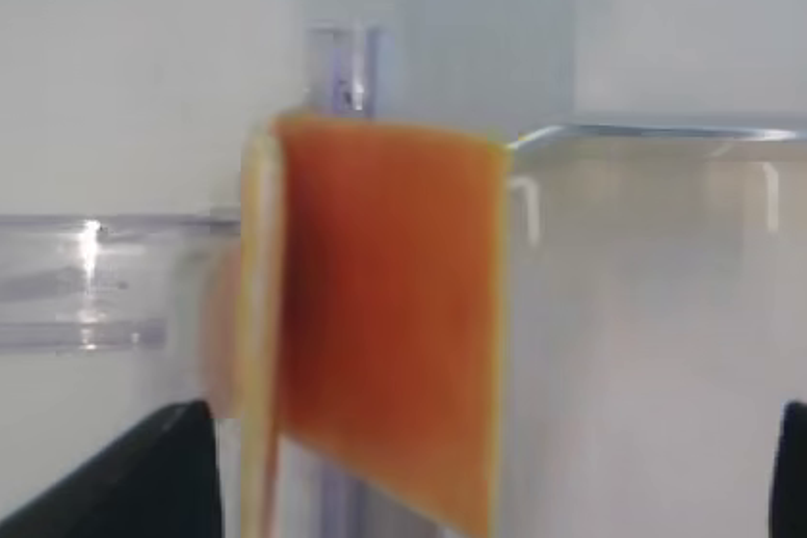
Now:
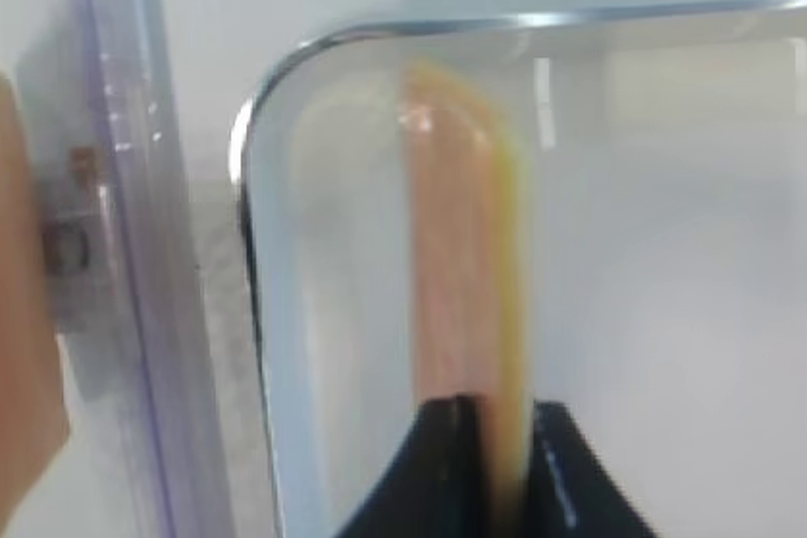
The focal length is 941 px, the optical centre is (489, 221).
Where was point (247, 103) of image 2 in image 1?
hidden
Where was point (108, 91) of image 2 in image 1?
hidden
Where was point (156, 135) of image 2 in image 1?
hidden
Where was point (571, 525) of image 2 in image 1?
on the gripper
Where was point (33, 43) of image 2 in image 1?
[283, 111]
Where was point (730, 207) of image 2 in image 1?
out of view
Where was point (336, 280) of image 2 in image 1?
hidden
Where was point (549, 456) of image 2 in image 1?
on the gripper
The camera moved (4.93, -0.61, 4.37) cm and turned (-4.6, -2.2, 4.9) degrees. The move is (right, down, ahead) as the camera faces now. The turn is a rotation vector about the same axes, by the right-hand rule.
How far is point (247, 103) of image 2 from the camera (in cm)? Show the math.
Match in image 1: hidden, so can't triangulate
Estimated depth ≈ 21.4 cm
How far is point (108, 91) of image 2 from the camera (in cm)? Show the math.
Match in image 1: hidden, so can't triangulate
Estimated depth ≈ 20.7 cm
